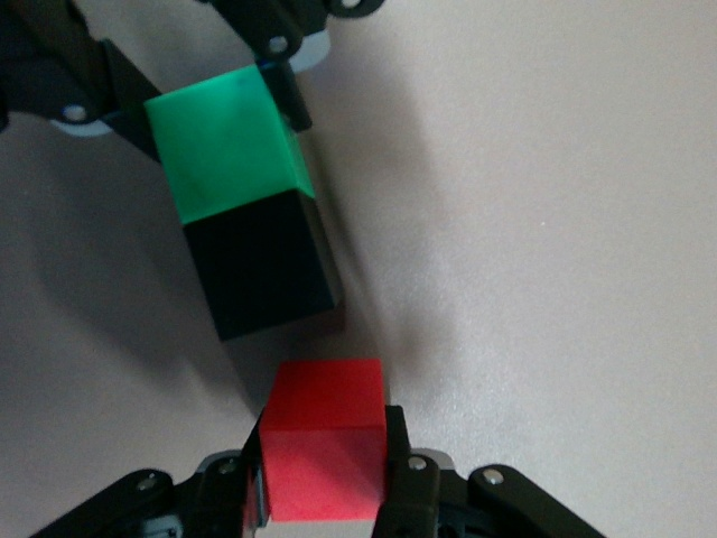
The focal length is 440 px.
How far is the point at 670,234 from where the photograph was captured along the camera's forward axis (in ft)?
0.520

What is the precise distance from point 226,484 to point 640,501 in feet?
0.528

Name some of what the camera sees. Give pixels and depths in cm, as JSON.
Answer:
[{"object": "black cube", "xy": [262, 262], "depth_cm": 12.8}, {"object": "red cube", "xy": [324, 433], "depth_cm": 11.7}, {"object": "green cube", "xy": [225, 145], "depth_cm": 12.2}]

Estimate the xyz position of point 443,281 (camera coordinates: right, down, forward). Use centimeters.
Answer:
(3.0, 0.4, 16.0)

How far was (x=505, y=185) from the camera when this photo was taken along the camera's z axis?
15.6 centimetres

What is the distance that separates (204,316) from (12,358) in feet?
0.246

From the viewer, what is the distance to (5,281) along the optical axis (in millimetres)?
159

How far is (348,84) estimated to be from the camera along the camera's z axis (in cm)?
15.3

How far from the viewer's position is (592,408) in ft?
0.542

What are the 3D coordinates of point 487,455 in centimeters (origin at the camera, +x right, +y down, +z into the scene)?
(4.9, 7.2, 16.7)

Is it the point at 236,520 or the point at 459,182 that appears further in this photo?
the point at 459,182

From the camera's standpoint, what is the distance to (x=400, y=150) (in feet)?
0.509

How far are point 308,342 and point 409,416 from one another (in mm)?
48

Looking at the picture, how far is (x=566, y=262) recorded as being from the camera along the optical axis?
15.9cm

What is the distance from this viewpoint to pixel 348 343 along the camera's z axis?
162 mm

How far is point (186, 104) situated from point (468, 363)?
128 millimetres

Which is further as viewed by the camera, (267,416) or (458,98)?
(458,98)

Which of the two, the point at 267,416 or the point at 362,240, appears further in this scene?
the point at 362,240
